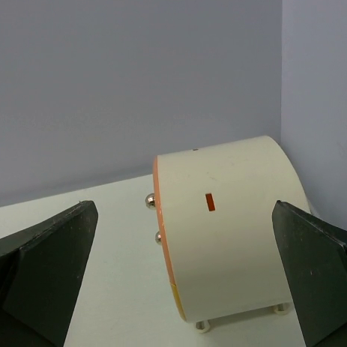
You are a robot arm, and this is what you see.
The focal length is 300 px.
Distance from the claw tips to the large cream drum @ (226, 234) is estimated at 0.18 metres.
